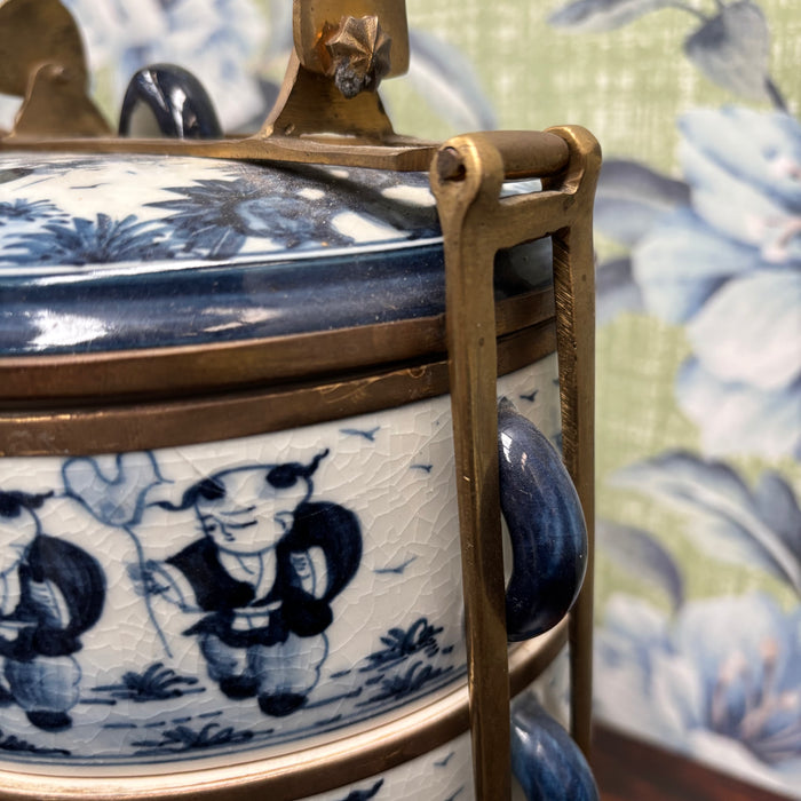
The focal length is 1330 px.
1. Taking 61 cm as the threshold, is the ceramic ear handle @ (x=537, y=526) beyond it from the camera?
No.
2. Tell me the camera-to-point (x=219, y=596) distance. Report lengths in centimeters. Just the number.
26.1
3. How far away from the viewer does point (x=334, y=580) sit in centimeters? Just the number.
26.7
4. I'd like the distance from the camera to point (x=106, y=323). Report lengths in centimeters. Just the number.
24.5
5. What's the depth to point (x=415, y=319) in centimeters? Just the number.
26.1
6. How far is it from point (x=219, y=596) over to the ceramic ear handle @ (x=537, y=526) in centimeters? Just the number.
6.4
